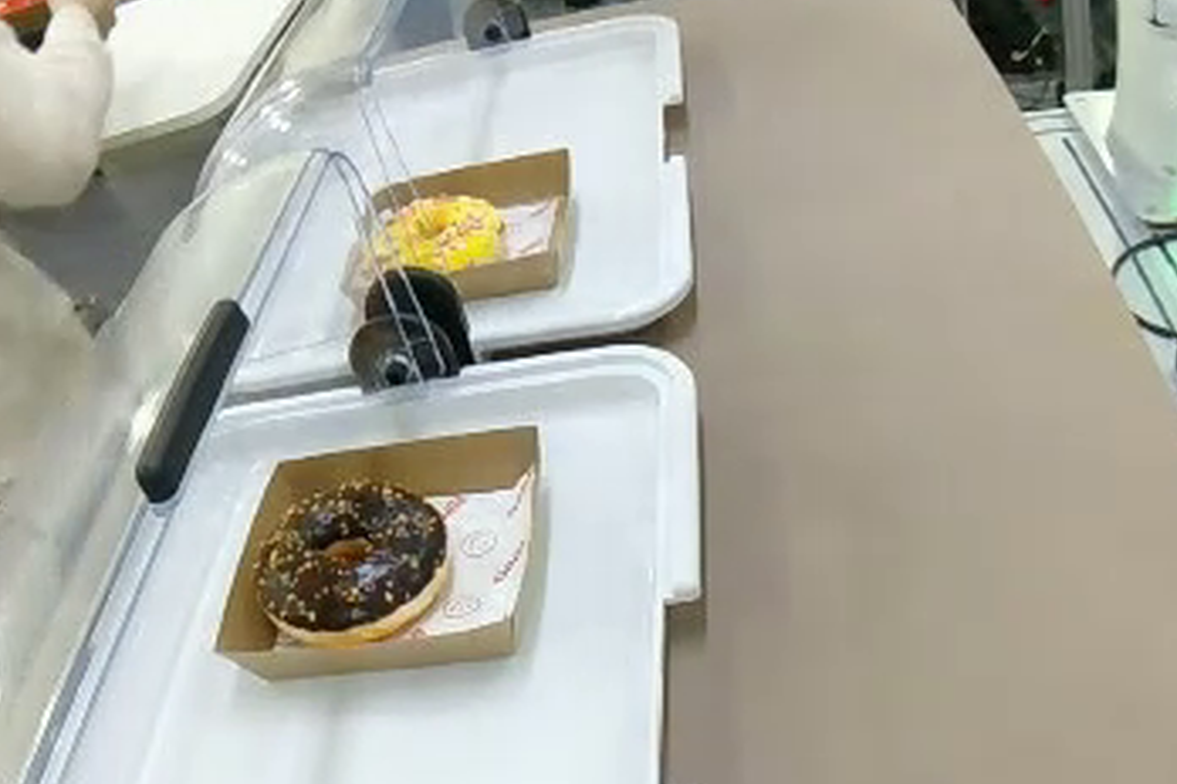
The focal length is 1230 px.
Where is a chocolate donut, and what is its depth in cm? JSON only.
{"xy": [350, 566], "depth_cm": 56.2}
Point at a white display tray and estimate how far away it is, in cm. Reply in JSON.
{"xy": [590, 89], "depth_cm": 91.3}
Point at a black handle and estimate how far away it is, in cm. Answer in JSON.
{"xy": [208, 363], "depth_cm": 40.0}
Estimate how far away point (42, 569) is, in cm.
36.9
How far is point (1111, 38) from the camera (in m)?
2.29
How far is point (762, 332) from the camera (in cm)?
65.4
